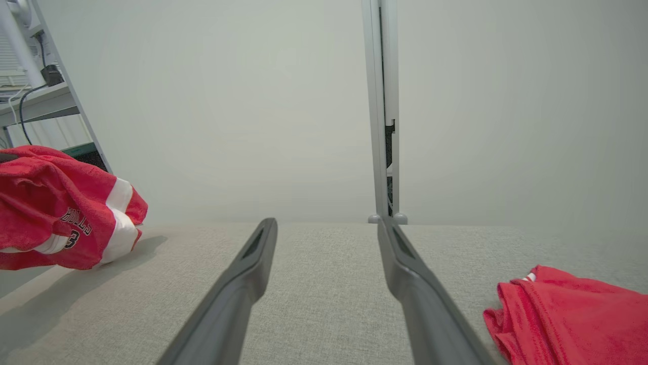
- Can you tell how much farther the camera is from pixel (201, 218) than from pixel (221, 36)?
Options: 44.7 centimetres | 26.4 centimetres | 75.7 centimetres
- 26.4 centimetres
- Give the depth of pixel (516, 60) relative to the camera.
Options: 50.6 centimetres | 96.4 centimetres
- 50.6 centimetres
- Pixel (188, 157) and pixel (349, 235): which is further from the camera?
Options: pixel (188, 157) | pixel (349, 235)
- pixel (188, 157)
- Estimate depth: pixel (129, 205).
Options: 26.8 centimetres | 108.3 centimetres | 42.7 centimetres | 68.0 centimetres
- 42.7 centimetres
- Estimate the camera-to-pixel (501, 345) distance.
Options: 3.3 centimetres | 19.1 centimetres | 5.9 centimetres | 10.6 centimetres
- 19.1 centimetres
